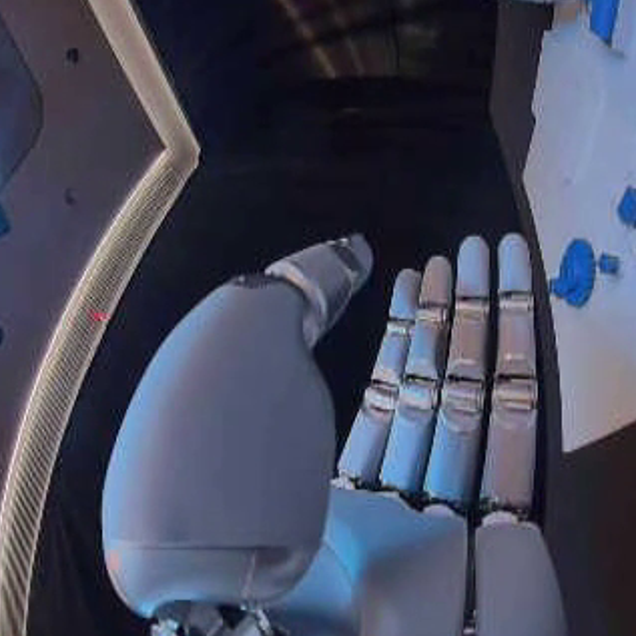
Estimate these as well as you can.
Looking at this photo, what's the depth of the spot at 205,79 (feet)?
4.6
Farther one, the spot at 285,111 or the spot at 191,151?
spot at 191,151
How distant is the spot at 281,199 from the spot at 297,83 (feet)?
2.0
